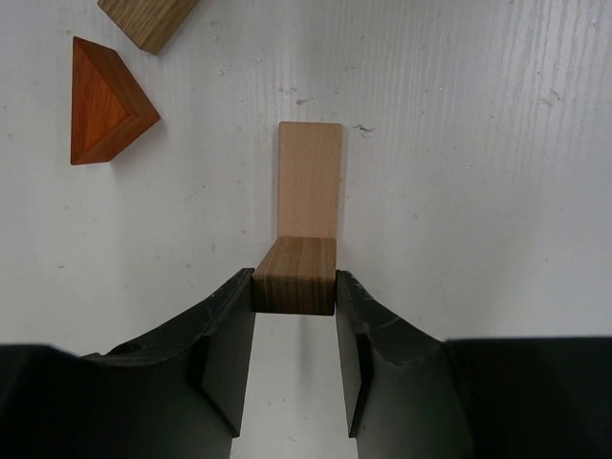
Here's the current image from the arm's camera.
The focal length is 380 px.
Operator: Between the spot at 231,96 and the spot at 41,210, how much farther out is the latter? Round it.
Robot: 0.03 m
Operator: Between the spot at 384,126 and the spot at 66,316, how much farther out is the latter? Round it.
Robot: 0.06 m
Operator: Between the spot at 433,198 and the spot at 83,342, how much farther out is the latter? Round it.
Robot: 0.06 m
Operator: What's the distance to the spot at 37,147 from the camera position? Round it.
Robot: 0.21 m
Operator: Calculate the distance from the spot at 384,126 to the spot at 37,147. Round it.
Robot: 0.20 m
